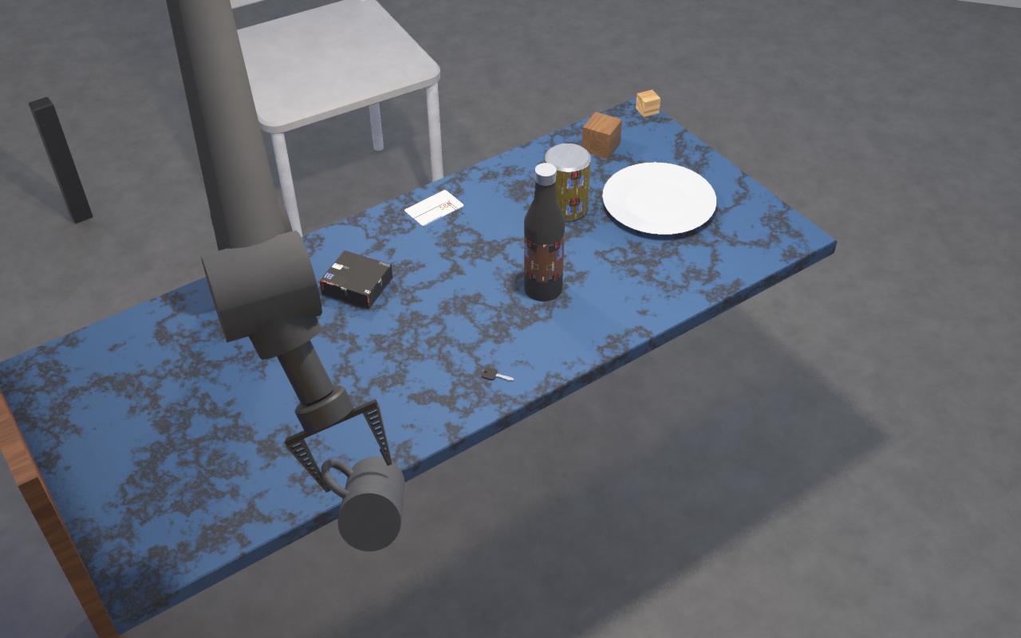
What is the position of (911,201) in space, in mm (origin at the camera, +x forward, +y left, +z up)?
(2936, -1056, 310)

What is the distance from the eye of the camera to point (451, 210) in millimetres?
1868

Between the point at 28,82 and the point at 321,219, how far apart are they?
115.7cm

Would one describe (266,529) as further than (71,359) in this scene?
No

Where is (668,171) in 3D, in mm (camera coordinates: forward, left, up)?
(1920, -271, 254)

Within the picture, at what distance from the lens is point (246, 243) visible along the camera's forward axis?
3.853ft

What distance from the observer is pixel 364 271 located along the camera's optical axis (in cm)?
172.2

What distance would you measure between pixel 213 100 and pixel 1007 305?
6.832 feet

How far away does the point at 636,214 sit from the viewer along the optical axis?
6.083ft

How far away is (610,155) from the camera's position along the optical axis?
1.97 meters

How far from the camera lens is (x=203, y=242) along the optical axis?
2838mm

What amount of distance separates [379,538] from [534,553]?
1.01 m

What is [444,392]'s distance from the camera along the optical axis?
1585 millimetres

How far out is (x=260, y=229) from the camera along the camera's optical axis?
1185mm

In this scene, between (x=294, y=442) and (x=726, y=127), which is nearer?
(x=294, y=442)

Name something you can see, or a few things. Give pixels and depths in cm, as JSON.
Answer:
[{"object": "can", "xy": [571, 179], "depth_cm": 178.1}, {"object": "plate", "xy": [659, 198], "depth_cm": 188.3}]

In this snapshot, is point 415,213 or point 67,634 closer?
point 415,213

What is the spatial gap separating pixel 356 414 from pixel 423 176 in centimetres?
186.0
